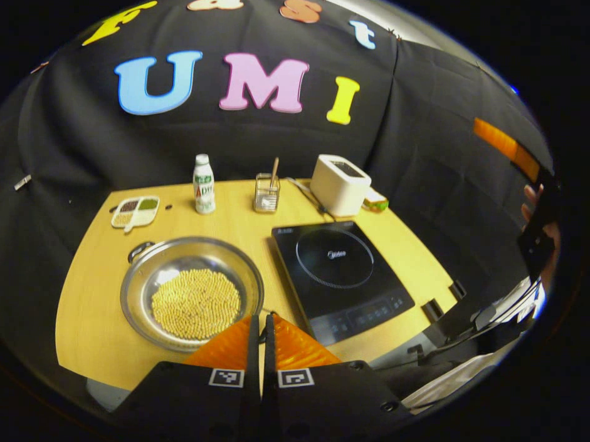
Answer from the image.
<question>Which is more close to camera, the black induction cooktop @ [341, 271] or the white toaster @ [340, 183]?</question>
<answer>the black induction cooktop</answer>
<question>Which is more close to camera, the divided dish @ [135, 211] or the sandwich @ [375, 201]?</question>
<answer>the divided dish</answer>
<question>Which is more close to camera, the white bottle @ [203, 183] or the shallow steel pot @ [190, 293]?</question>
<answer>the shallow steel pot</answer>
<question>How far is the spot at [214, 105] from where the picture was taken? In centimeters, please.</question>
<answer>59.2 cm</answer>
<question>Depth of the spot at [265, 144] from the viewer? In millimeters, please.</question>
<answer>791 mm</answer>
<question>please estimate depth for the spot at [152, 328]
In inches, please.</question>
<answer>9.3 in</answer>
